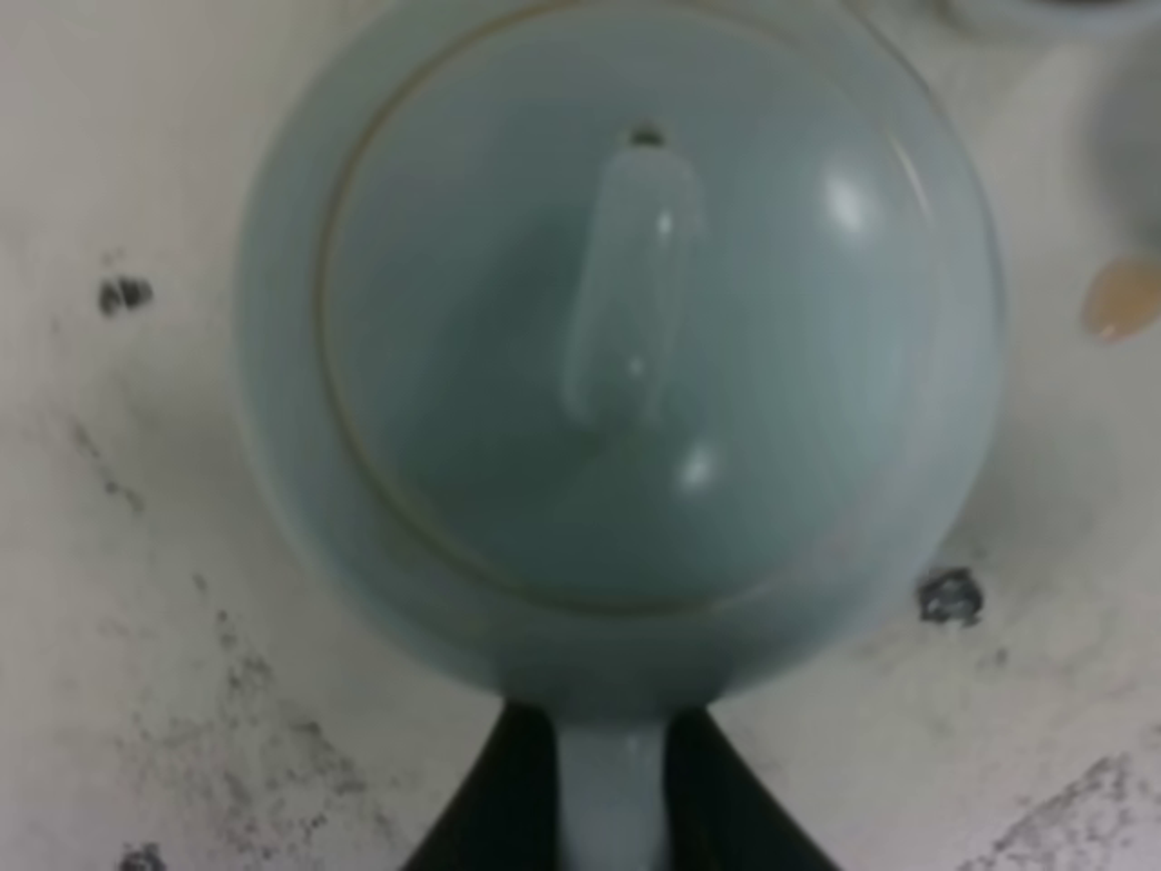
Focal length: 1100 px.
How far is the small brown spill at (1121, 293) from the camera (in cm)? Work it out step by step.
True size ≈ 1.4 cm
Edges: (1121, 260), (1121, 338)
Size in pixels = 338 - 260 = 78 px
Depth = focal length * true size / size in pixels = 1100 * 1.4 / 78 = 19.7 cm
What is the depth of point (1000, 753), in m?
0.187
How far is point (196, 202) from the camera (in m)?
0.219
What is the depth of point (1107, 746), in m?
0.185
